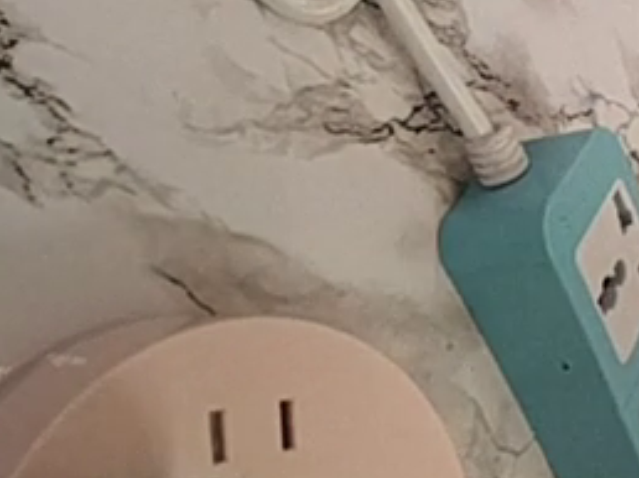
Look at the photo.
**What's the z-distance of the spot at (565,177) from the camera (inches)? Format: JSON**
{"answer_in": 7.4}

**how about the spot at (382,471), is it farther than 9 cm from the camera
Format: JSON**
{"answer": true}

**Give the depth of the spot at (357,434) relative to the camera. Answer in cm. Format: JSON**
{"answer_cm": 13.5}

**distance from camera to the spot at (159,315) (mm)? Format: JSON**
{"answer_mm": 149}

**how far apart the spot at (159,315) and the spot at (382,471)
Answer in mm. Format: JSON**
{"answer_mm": 49}

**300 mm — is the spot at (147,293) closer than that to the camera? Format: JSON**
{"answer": true}

